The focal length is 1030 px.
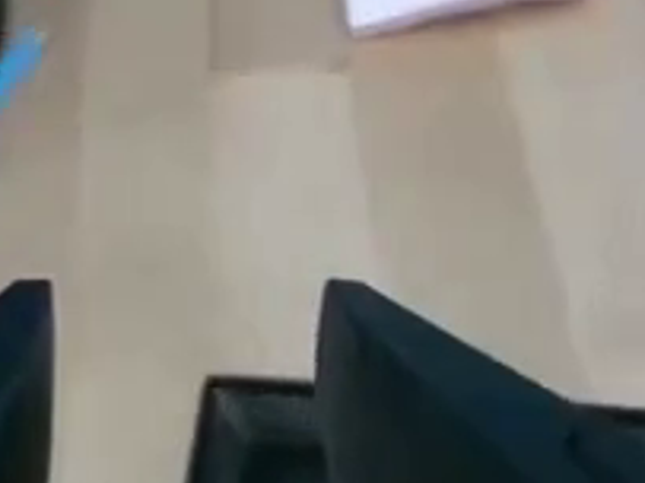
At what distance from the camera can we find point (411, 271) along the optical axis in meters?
0.309

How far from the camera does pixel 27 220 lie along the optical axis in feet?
1.114

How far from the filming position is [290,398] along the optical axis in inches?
11.50

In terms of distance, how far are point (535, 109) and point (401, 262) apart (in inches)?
2.54

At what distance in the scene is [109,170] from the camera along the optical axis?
34.5cm

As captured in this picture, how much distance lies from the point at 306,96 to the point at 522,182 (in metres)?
0.075

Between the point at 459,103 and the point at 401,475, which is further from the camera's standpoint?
the point at 459,103

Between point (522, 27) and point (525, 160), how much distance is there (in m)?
0.052

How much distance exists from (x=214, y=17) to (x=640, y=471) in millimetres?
318

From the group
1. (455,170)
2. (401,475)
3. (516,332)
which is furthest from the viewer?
(455,170)

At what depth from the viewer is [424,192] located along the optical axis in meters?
0.321

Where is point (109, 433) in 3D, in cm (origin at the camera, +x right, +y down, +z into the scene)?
(-6.2, 5.6, 29.7)

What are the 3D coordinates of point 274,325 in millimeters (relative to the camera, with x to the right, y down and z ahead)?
(-15, 24, 307)

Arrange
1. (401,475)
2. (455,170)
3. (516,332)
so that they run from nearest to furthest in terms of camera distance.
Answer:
(401,475), (516,332), (455,170)

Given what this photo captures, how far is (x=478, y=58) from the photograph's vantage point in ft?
1.126

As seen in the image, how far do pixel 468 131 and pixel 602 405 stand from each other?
91mm

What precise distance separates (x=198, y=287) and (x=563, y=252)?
0.341ft

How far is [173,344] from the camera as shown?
30.8 cm

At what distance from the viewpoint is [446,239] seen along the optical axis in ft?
1.024

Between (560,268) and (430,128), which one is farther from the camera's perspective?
(430,128)

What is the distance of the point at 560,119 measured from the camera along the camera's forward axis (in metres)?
0.326

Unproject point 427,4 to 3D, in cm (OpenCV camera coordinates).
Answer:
(3.3, -7.8, 34.7)

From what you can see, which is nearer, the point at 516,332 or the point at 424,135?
the point at 516,332
